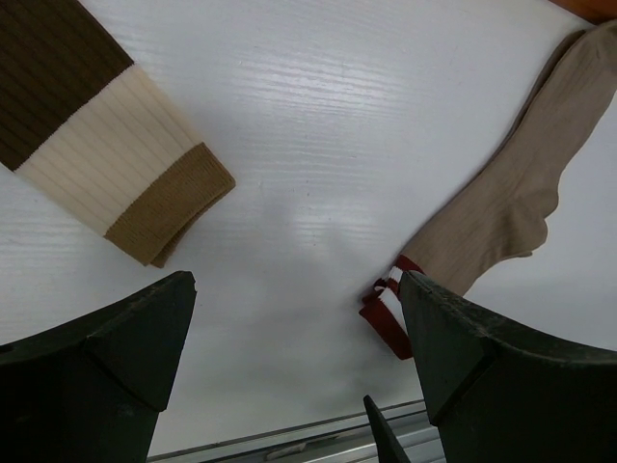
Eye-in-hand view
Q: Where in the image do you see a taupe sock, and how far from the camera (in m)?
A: <511, 193>, 0.309 m
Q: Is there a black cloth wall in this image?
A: Nope
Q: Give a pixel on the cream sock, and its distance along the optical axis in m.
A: <96, 165>, 0.184 m
